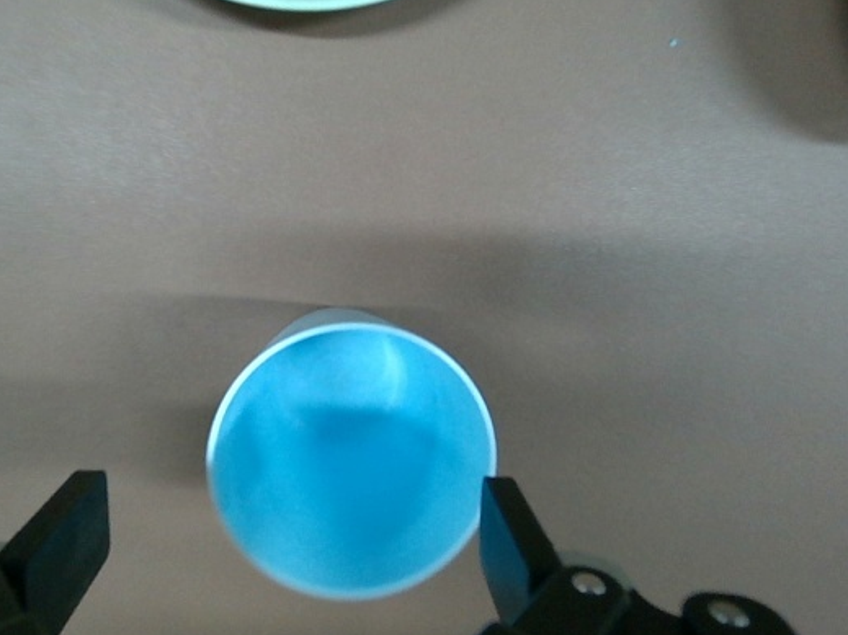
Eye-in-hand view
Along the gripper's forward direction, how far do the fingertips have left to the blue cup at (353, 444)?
approx. 8.5 centimetres
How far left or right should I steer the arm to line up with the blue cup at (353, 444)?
1.7 centimetres to the right
